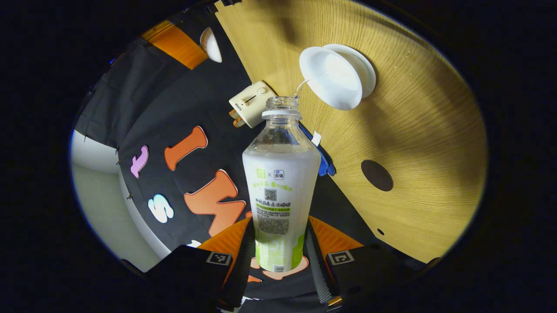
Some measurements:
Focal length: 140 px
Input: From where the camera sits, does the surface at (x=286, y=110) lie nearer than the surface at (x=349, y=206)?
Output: Yes.
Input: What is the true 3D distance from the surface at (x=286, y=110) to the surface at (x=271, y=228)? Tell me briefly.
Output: Approximately 4.0 inches.
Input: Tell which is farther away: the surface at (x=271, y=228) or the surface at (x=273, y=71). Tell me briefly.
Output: Looks like the surface at (x=273, y=71).
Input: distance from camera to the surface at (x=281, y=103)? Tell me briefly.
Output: 3.6 inches, roughly.
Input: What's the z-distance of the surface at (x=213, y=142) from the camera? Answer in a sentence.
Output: I'd estimate 23.1 inches.
